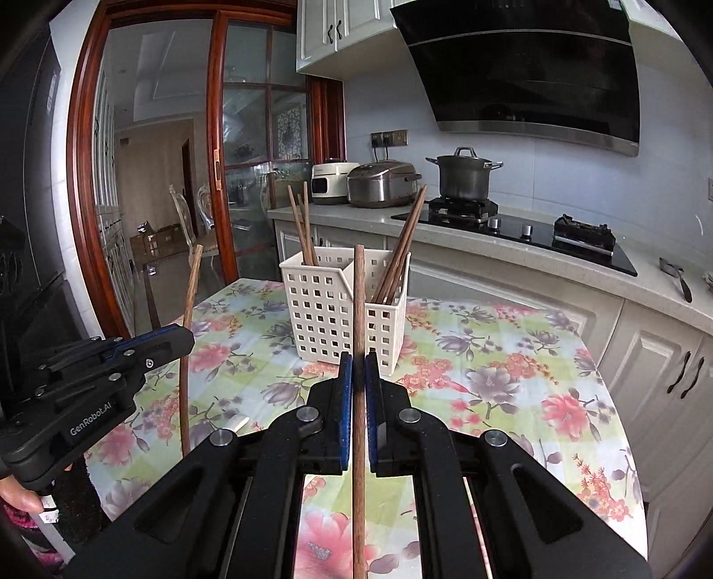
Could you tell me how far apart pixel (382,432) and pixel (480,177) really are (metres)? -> approx. 0.957 m
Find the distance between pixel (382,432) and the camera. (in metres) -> approx. 0.074 m
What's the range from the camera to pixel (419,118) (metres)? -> approx. 1.184 m
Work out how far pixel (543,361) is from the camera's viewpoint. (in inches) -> approx. 13.7 in
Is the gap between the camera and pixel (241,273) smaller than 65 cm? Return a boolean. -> false
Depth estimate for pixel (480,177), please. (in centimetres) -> approx. 81.7 cm
